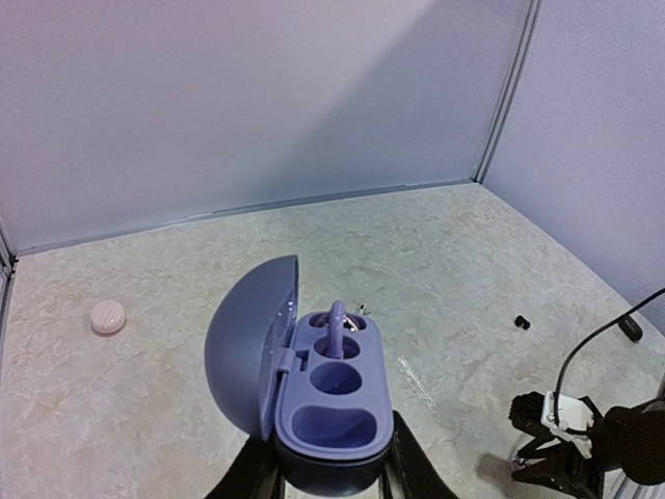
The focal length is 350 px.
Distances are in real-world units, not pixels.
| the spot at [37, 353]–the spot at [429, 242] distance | 66 centimetres |
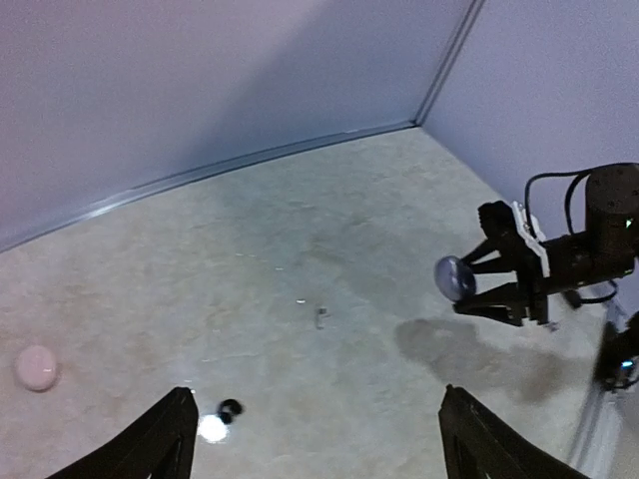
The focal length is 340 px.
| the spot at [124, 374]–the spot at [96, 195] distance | 28 centimetres |
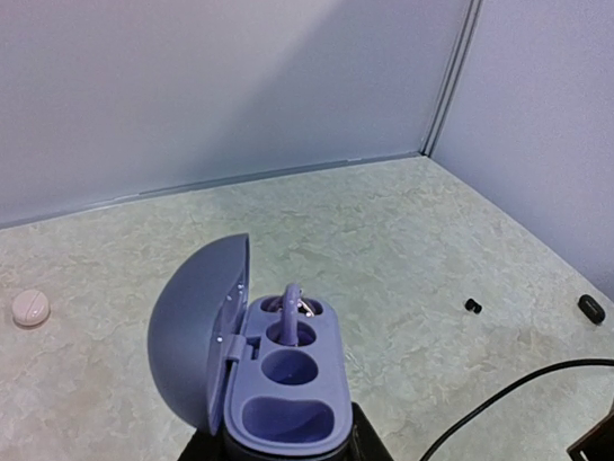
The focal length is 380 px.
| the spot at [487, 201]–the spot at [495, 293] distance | 35 centimetres |
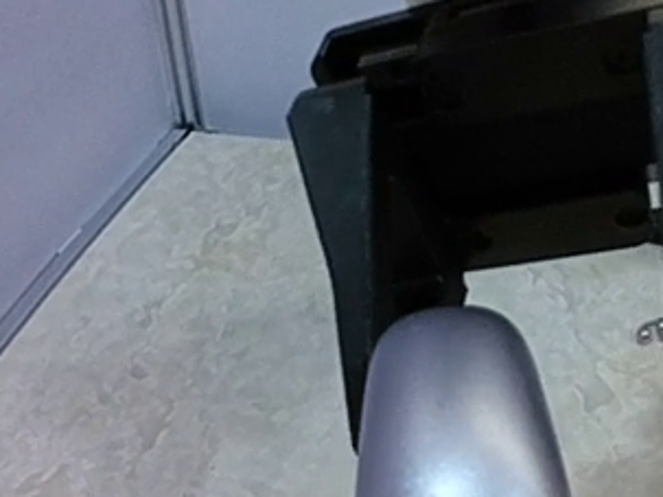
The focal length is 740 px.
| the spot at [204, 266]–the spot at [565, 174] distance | 58 centimetres |
